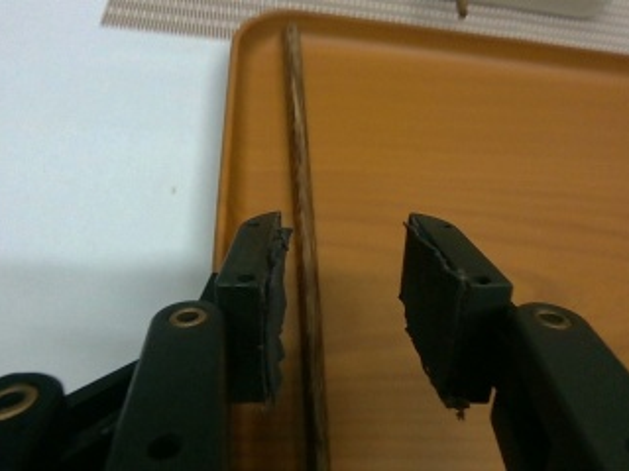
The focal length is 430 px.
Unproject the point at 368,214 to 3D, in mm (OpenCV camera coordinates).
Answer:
(19, -7, 155)

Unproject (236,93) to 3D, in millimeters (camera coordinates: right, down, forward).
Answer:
(-31, -57, 169)

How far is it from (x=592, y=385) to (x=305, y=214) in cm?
10.3

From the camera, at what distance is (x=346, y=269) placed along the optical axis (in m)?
0.141

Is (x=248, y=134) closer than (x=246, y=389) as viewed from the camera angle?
No

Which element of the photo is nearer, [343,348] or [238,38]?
[343,348]

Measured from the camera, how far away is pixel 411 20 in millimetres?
239

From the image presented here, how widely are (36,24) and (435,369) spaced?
211 mm

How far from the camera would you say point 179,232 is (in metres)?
0.141

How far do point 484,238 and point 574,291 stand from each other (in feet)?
0.120

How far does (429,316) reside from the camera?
88 millimetres

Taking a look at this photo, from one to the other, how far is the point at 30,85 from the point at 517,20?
0.872 ft

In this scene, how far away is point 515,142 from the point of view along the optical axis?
194 mm

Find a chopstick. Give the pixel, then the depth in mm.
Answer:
(305, 244), 141 mm

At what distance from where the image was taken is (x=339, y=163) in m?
0.166

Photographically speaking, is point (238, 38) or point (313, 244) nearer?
point (313, 244)

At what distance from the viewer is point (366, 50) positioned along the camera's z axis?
0.210 metres

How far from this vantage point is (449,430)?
0.120 m
